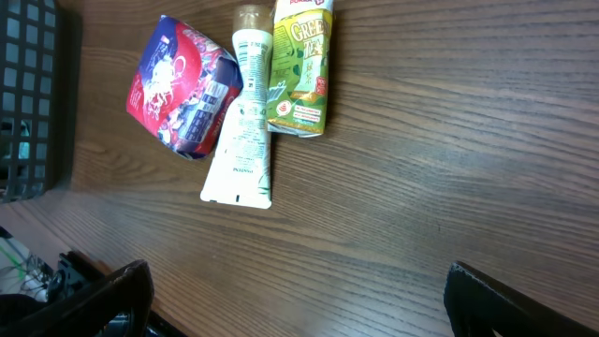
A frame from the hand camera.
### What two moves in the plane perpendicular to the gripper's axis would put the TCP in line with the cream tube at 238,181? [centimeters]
It's 6.5 cm to the left and 7.9 cm down.

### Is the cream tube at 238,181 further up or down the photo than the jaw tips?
In the photo, the cream tube at 238,181 appears further up.

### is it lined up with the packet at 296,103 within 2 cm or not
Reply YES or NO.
YES.

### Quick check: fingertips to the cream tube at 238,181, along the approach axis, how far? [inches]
Estimated 8.7 in.

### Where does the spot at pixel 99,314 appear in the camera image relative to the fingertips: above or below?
In the camera image, the spot at pixel 99,314 is below the fingertips.

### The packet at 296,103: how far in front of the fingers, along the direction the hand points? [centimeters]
20.2 cm more.

